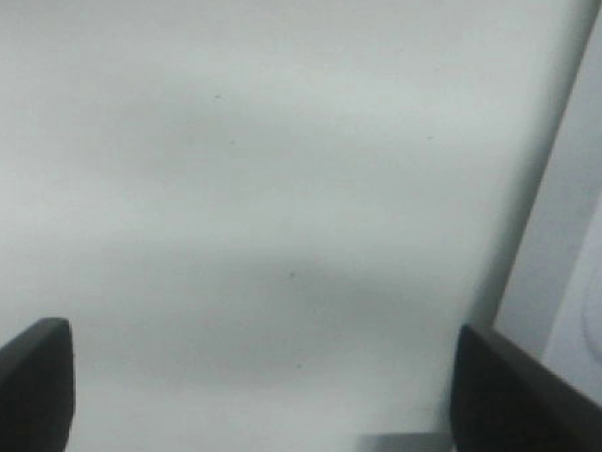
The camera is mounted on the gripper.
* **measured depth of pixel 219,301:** 0.243 metres
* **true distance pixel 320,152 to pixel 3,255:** 0.112 metres
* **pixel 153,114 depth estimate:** 0.212 metres
